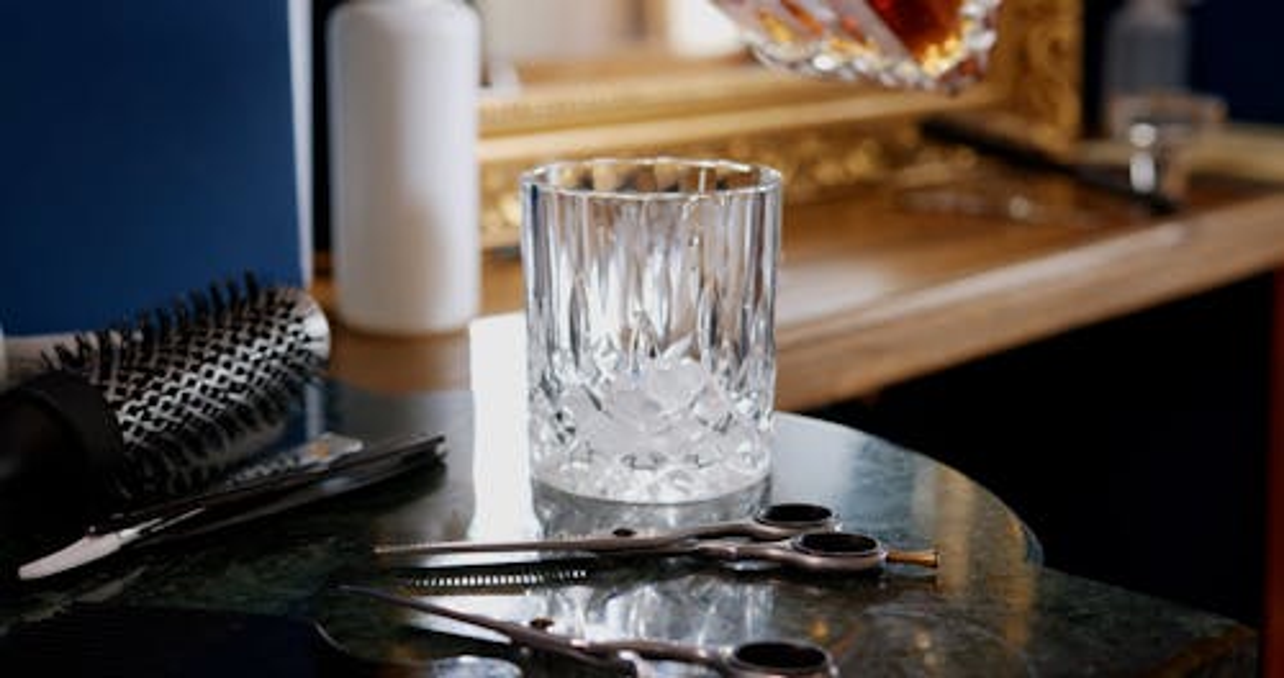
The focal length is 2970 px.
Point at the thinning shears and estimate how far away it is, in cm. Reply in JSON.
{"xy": [720, 540], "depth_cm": 85.4}
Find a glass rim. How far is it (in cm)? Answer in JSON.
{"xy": [707, 163], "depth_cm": 96.4}
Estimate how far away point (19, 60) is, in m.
1.060
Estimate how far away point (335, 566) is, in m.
0.851
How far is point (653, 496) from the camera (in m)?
0.904
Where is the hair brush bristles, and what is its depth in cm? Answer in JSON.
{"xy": [199, 381], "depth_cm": 91.1}
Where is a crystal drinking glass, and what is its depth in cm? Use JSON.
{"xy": [650, 327], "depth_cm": 90.6}
